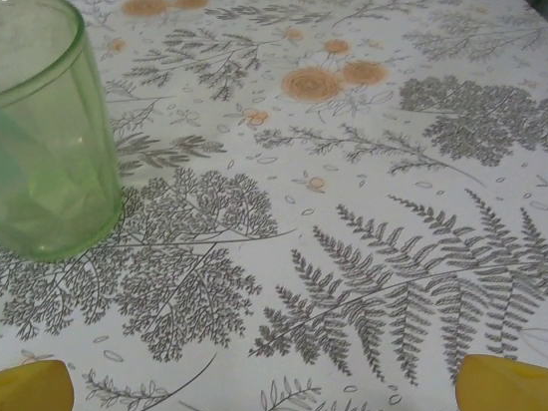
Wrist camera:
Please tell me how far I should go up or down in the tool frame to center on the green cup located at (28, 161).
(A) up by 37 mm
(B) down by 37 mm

A

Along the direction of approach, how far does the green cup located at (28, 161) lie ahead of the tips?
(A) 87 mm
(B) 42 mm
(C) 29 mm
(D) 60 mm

D

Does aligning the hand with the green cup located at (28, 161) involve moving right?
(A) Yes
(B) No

B

